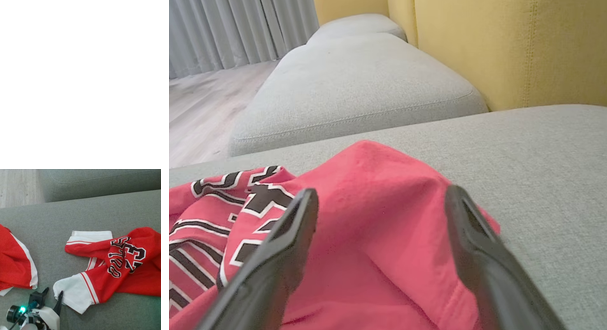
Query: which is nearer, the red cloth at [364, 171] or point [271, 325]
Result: point [271, 325]
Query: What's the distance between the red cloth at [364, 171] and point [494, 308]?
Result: 0.146 m
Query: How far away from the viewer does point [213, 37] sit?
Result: 3.426 m
